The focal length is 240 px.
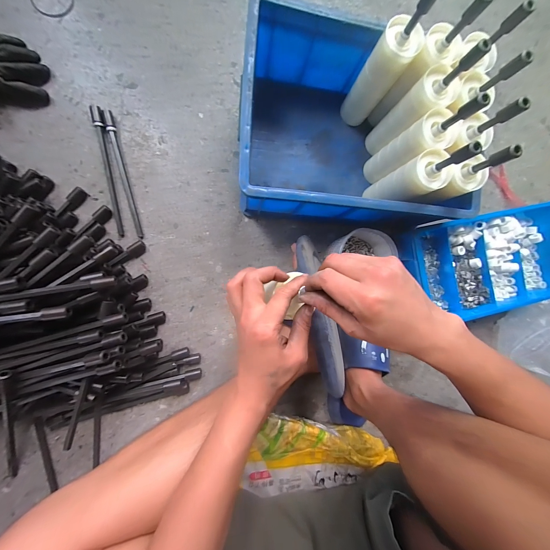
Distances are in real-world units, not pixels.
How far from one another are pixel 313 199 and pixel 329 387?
31.0cm

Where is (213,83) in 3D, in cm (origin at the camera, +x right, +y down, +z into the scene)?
(-12.3, -38.1, 48.3)

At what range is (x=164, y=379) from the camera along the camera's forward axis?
1.512 feet

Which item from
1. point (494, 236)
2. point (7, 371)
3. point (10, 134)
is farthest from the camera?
point (494, 236)

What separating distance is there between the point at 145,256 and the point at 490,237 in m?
0.704

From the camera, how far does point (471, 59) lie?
0.316 m

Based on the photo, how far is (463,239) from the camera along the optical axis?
1.646 feet

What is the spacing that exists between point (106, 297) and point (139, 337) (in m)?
0.097

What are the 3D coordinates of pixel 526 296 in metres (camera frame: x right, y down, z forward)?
(0.554, 0.047, 0.535)

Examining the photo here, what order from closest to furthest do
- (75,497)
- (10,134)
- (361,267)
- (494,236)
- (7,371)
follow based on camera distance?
1. (361,267)
2. (75,497)
3. (7,371)
4. (10,134)
5. (494,236)

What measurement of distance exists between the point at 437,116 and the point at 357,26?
0.624 ft

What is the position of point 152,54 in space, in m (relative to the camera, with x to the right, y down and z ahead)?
(-0.238, -0.426, 0.469)

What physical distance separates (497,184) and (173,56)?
77.4cm

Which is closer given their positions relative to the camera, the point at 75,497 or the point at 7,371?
the point at 75,497

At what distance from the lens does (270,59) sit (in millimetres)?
440

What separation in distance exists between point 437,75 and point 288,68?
0.832 ft

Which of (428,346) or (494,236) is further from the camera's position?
(494,236)

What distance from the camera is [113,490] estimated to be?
26.1 cm

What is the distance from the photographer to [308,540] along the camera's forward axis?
1.034 ft

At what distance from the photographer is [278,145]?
1.647ft

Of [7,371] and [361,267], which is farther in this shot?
[7,371]

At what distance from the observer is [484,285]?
0.519 meters

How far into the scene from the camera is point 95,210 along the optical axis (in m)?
0.452
